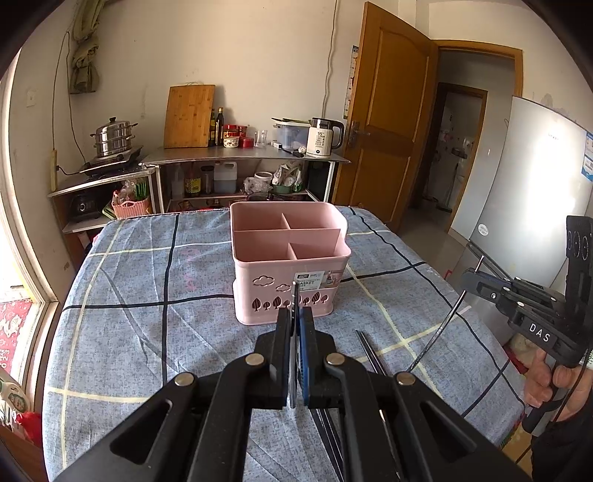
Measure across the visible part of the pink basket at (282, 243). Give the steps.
Physical size ≈ 13.7 cm
Edges: (234, 263), (348, 259)
Size in pixels = sqrt((348 - 234)^2 + (263 - 259)^2) = 114 px
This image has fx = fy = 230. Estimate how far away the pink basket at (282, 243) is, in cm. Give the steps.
Depth = focal length * physical size / size in pixels = 230 * 13.7 / 114 = 27.6 cm
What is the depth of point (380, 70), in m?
1.06
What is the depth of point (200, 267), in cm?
37.8
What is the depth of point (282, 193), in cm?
157.5
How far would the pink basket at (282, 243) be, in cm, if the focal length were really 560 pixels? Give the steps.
Depth = focal length * physical size / size in pixels = 560 * 13.7 / 114 = 67.3 cm
